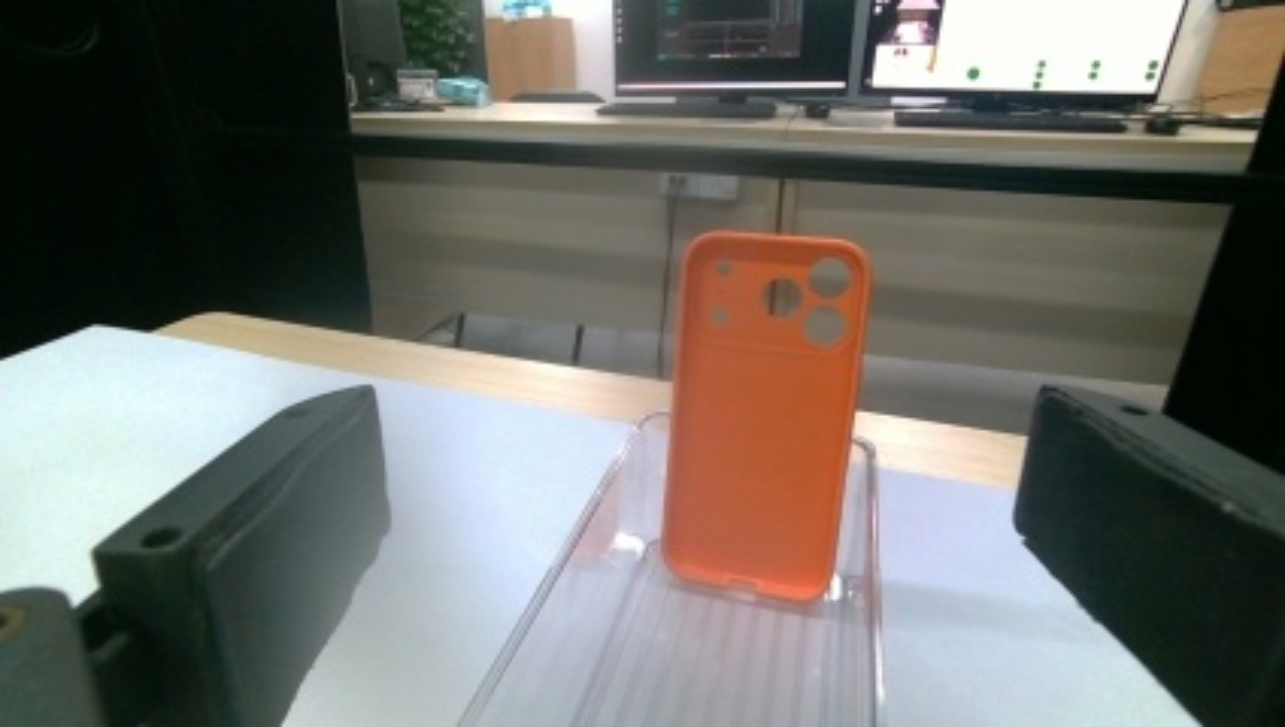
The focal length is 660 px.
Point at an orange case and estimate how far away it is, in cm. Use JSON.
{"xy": [768, 325], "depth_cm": 27.2}
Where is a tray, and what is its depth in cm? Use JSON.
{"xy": [640, 646], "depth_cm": 26.5}
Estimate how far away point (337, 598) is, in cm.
7.4
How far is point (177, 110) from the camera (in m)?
1.293
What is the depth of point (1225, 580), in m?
0.062
